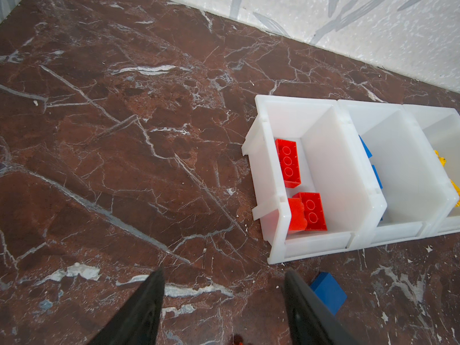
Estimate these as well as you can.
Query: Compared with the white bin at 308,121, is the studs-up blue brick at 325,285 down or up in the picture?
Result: Down
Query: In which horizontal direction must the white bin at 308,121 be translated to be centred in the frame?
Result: Left
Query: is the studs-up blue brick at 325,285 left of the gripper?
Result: No
